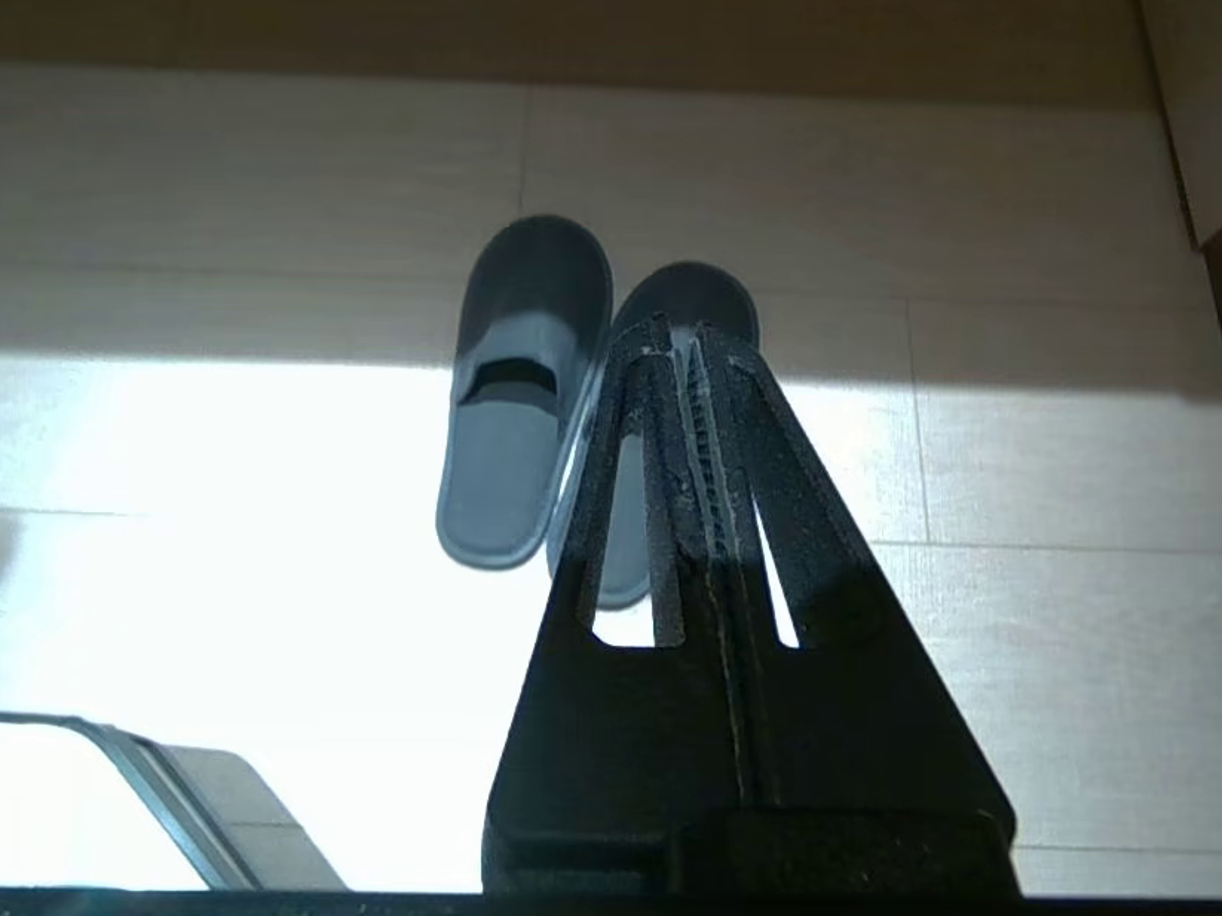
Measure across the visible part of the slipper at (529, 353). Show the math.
Real size ≈ 26.8 cm
Edge pixels: (499, 567), (549, 216)
Apparent size = sqrt((549 - 499)^2 + (567 - 216)^2) = 355 px
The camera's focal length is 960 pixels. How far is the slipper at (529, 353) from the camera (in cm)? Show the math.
Depth = focal length * real size / apparent size = 960 * 26.8 / 355 = 72.5 cm
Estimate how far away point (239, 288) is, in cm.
74.5
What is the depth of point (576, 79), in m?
0.83
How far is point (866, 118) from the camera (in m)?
0.82
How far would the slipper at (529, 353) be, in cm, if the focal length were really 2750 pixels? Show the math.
Depth = focal length * real size / apparent size = 2750 * 26.8 / 355 = 207.6 cm
